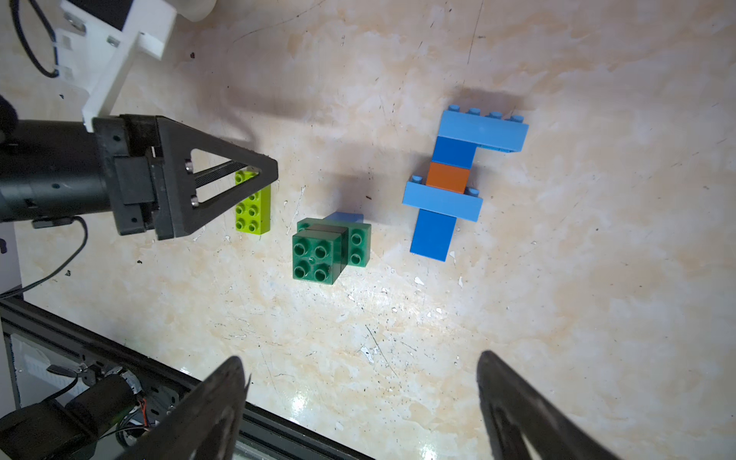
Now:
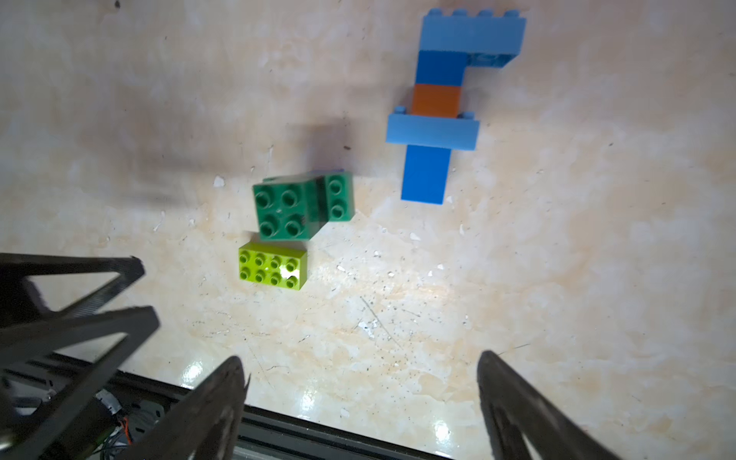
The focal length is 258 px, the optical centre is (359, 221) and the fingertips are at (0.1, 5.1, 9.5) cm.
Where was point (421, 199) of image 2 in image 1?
[427, 255]
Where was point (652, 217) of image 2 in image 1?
[630, 297]
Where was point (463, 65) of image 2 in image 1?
[474, 149]
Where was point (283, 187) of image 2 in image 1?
[317, 242]
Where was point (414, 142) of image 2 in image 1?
[426, 207]
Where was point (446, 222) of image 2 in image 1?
[447, 273]
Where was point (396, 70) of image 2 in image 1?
[417, 141]
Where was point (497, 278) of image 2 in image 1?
[488, 328]
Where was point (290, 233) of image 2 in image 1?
[318, 278]
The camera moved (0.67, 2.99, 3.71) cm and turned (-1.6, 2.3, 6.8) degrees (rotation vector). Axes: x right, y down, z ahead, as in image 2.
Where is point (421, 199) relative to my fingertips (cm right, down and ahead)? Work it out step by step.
Same point in image 1: (427, 255)
Lens distortion: small, but non-square pixels can throw off triangulation
Depth by eye ≈ 19.6 cm
Right of the camera ≈ 4.7 cm
Down from the camera ≈ -1.5 cm
Offset = (right, down, depth) − fingertips = (4.7, -1.5, 19.6) − (0.1, 5.1, 9.5) = (4.6, -6.6, 10.1) cm
Would closing now pinch that exact spot? no
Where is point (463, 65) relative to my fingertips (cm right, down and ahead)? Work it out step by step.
Same point in image 1: (474, 149)
Lens distortion: small
Without the rotation = (474, 149) rotated by (1.6, -2.3, -6.8) degrees = (453, 130)
Disparity in y = 130 − 65 = 65 px
Pixels from centre = 130 − 221 = -91 px
Depth = (focal length × move down − pixels from centre × move ahead) ÷ disparity = (258 × 2.99 − (-91) × 3.71) ÷ 65 = (771.42 − (-337.61)) ÷ 65 = 1109.03 ÷ 65 = 17.1 cm
Right of the camera ≈ 6.9 cm
Down from the camera ≈ -9.6 cm
Offset = (right, down, depth) − fingertips = (6.9, -9.6, 17.1) − (0.1, 5.1, 9.5) = (6.8, -14.7, 7.6) cm
Would closing now pinch that exact spot? no
